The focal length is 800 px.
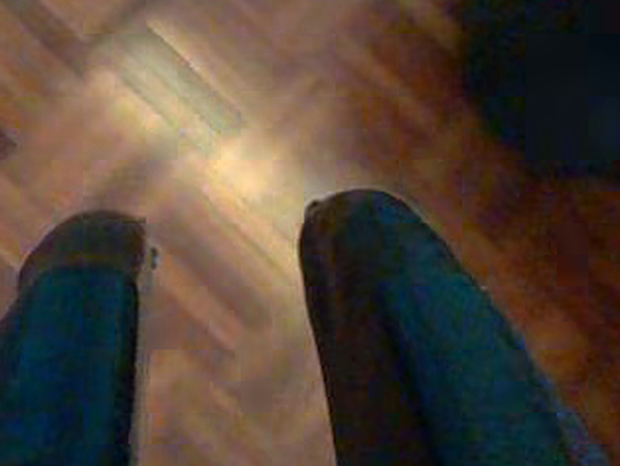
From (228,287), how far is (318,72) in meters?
0.208

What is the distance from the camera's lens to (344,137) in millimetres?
720

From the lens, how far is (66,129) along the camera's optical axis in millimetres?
642

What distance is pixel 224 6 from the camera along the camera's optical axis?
2.258 ft

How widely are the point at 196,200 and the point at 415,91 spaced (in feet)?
0.747

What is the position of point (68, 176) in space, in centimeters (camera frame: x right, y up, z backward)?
(-20.4, 4.7, -64.5)

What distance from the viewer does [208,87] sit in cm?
68.0

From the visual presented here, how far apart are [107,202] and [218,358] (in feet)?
0.537

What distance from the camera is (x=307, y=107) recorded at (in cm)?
70.4

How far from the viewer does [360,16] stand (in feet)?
2.360

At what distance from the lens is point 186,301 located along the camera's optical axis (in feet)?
2.219

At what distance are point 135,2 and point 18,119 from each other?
0.468ft

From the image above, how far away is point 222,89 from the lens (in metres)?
0.685

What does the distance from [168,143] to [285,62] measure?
128 mm

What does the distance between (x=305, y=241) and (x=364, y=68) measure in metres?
0.640

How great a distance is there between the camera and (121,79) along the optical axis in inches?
25.88

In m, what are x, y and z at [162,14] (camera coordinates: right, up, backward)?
(-0.129, 0.189, -0.669)

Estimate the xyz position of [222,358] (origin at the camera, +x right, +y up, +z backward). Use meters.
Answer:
(-0.078, -0.108, -0.685)
